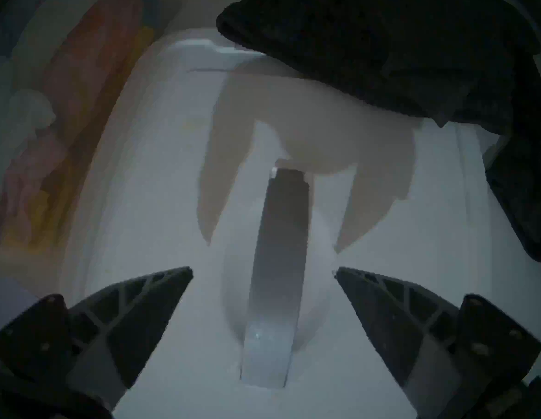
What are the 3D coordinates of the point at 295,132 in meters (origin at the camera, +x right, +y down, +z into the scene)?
(0.018, -0.056, 0.160)

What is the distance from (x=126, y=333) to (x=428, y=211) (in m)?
0.176

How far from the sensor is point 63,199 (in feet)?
0.494

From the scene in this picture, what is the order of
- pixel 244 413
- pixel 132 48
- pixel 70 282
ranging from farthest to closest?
pixel 132 48 > pixel 70 282 > pixel 244 413

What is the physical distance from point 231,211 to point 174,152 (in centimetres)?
6.3

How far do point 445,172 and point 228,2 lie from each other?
0.284 metres

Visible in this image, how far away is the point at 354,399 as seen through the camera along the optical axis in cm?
11.5

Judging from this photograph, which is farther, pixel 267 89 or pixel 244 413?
pixel 267 89

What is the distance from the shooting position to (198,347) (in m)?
0.125

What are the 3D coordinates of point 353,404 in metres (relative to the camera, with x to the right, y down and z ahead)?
(0.050, 0.116, 0.114)

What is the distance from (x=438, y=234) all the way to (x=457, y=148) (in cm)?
7.5

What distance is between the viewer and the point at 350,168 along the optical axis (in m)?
0.152

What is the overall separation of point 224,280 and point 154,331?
6.0 cm

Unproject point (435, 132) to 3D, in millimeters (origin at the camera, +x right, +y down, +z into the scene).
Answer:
(129, -60, 159)

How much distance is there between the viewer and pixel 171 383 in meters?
0.119

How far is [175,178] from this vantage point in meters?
0.153

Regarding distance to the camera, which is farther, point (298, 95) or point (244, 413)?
point (298, 95)

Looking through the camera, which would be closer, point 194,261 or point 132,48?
point 194,261

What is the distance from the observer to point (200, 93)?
172mm

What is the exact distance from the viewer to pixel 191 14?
0.707 feet

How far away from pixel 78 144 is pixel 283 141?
0.526 feet

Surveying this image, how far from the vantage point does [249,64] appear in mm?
181

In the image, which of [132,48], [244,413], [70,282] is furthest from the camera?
[132,48]
